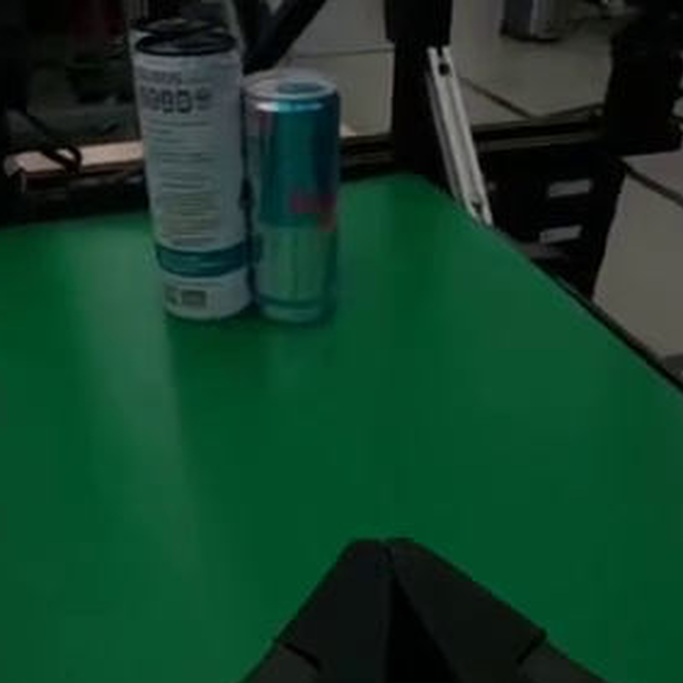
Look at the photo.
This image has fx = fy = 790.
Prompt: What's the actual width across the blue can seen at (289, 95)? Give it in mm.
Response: approximately 49 mm

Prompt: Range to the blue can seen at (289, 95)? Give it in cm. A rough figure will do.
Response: approximately 40 cm

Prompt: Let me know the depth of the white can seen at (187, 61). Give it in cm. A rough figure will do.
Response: approximately 39 cm

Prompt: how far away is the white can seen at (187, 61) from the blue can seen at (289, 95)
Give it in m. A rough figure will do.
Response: approximately 0.05 m

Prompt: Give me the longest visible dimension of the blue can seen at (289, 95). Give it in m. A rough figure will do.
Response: approximately 0.14 m

